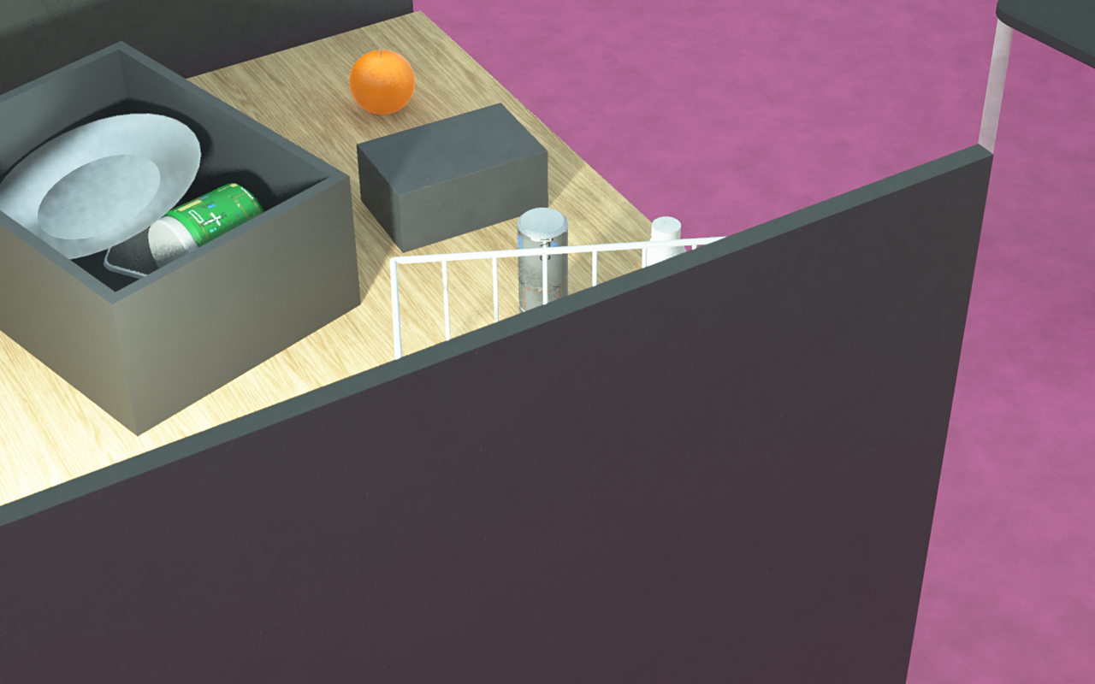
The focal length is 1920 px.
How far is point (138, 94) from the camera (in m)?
2.217
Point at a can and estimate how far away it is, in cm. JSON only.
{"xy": [530, 268], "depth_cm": 200.4}
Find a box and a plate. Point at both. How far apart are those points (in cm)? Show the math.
Box: at (452, 176), depth ≈ 215.2 cm
Plate: at (102, 181), depth ≈ 211.0 cm
Offset across the image ≈ 38.4 cm
Depth offset = 215.2 − 211.0 = 4.2 cm
Straight-line distance = √(offset across the image² + depth offset²) = √(38.4² + 4.2²) = 38.6 cm
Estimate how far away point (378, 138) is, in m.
2.213
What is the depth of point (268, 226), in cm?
194.0
